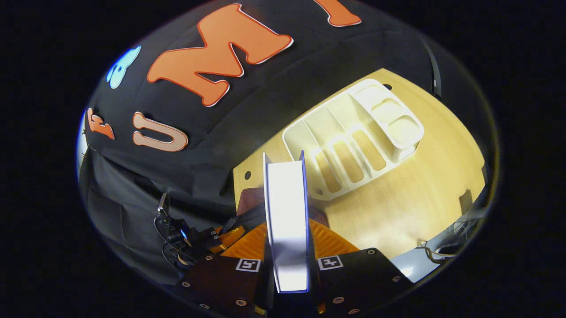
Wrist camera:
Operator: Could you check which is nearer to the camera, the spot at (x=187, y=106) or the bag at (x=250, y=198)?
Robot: the spot at (x=187, y=106)
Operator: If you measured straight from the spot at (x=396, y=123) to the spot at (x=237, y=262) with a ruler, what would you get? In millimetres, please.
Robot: 383mm
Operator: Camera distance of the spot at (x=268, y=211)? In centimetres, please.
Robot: 11.5cm
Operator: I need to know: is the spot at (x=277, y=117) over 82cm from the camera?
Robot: no
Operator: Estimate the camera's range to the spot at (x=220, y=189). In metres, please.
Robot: 0.789m
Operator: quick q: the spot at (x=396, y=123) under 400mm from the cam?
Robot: yes
